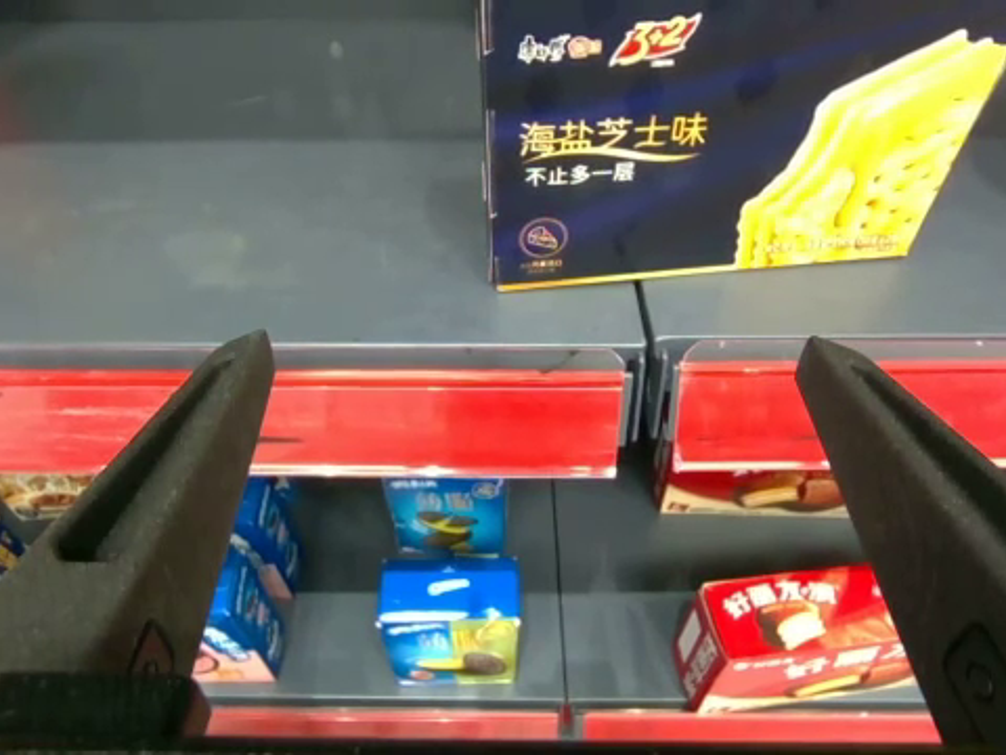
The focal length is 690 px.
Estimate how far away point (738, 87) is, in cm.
20.9
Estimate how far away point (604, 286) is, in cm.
25.8
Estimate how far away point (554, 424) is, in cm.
24.0
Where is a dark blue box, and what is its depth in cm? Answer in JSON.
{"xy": [745, 126], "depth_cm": 21.9}
